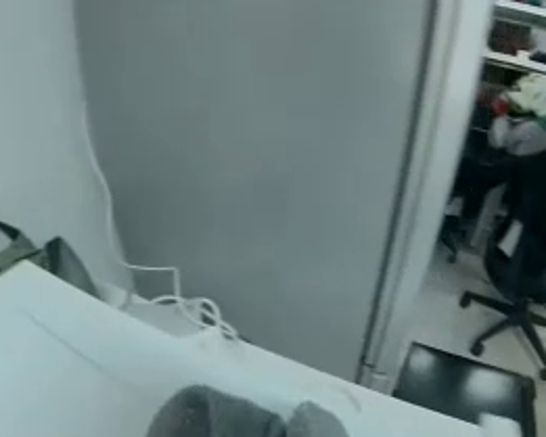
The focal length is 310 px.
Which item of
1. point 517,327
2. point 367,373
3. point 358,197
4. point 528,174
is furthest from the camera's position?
point 517,327

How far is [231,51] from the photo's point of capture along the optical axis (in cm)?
39.5

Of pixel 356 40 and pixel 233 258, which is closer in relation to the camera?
pixel 356 40

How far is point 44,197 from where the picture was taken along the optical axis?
55.8cm

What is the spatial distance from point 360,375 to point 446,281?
1561mm

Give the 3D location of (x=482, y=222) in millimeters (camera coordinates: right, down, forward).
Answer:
(1364, -33, 1840)

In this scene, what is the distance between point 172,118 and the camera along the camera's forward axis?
467 millimetres

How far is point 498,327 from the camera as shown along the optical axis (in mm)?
1295

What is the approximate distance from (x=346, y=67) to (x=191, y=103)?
0.212 meters

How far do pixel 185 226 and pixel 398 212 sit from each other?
0.345 m

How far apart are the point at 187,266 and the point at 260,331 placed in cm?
18.4

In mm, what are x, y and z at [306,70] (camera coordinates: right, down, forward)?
(35, -174, 370)

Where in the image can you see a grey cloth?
(199, 433)

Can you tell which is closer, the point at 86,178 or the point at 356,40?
the point at 356,40

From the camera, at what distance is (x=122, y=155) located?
0.533 meters

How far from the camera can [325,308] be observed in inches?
19.35

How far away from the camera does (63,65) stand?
0.550 m

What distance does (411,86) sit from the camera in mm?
329
